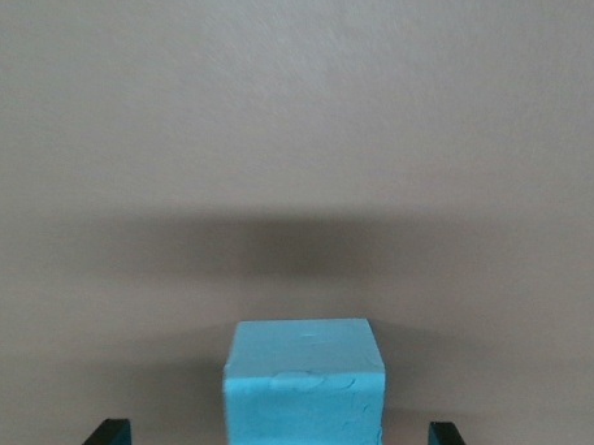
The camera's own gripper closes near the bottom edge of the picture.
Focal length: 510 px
move to the blue block at (302, 380) in tool frame - right by 0.6 centimetres, up by 1.1 centimetres, forward by 1.9 centimetres
